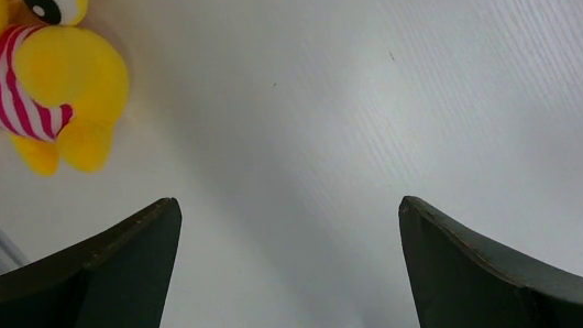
**A vertical line starts at the photo's centre and slides sideways. To cross the yellow stuffed toy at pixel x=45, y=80 before reaching a side edge, which way should it slide, left or right?**
left

**Suppose you stand behind the camera facing the same way. Which shoulder, right or left, is the yellow stuffed toy closer to?**
left

